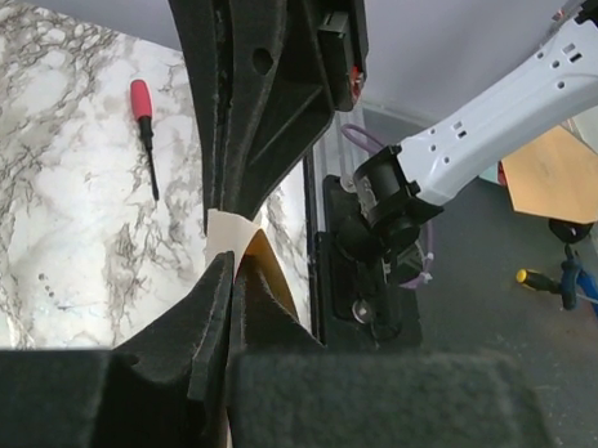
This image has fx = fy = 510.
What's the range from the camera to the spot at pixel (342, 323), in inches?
22.3 in
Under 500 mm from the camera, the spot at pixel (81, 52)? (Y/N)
N
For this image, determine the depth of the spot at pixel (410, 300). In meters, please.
0.626 m
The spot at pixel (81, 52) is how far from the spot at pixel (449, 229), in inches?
21.4 in
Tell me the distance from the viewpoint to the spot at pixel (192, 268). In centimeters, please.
52.2 cm
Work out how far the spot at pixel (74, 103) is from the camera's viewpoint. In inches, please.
22.2 in
